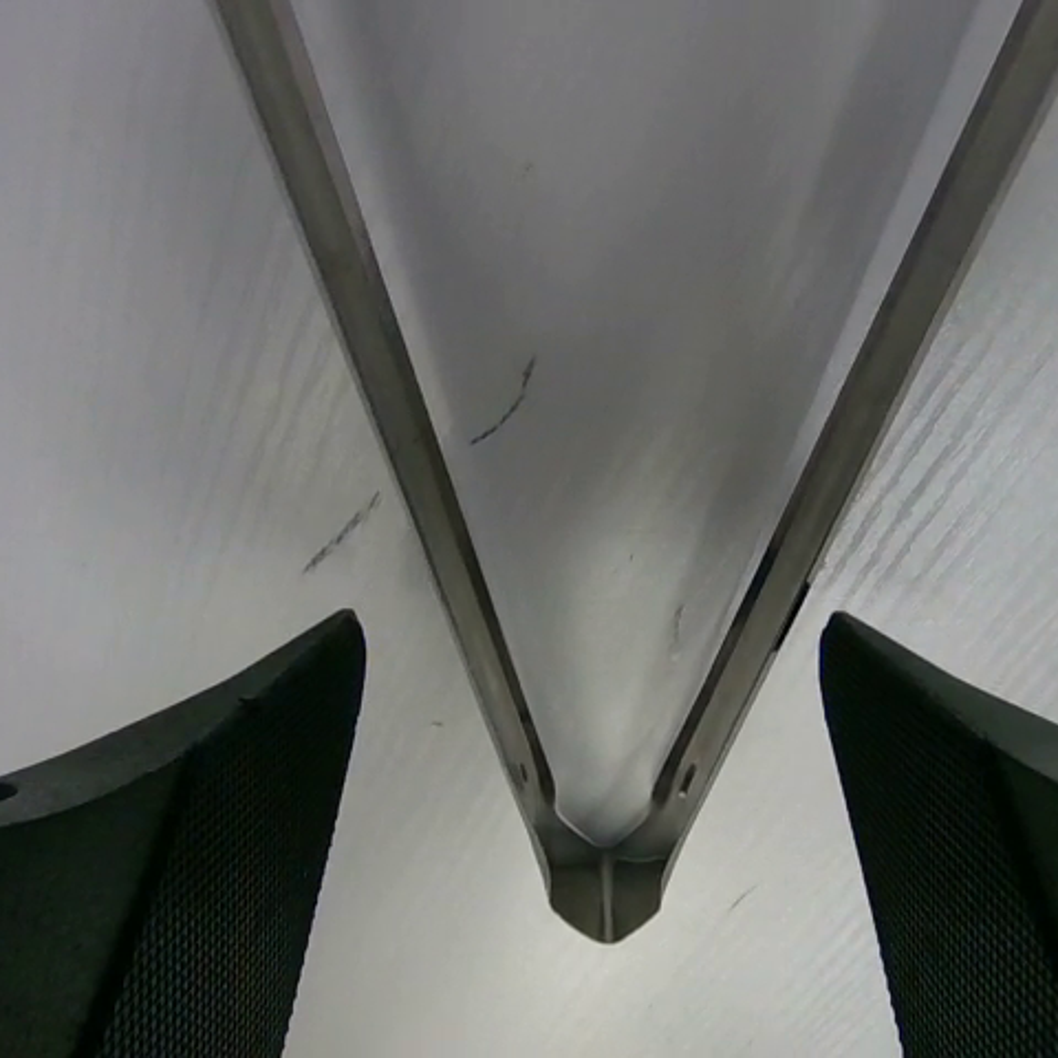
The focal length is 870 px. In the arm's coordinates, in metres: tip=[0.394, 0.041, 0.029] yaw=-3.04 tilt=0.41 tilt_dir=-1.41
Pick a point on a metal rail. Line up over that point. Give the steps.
Metal rail: pixel (605, 891)
Where the gripper would land: (593, 593)
Error right in the picture ≈ 0.002 m
Error up in the picture ≈ -0.080 m
Picture right, in the arm's axes = (cos(yaw), sin(yaw)) = (cos(-3.04), sin(-3.04)) = (-0.995, -0.101)
Picture up, in the arm's axes = (-sin(yaw), cos(yaw)) = (0.101, -0.995)
Move = error right * picture right + error up * picture up = 0.002 * (-0.995, -0.101) + (-0.080) * (0.101, -0.995) = (-0.010, 0.079) m
Target = tip + move = (0.394, 0.041) + (-0.010, 0.079) = (0.384, 0.120) m
Length of the move = sqrt((-0.010)^2 + 0.079^2) = 0.080 m
Already lined up (within 0.02 m)? 0.080 >= 0.02, so no
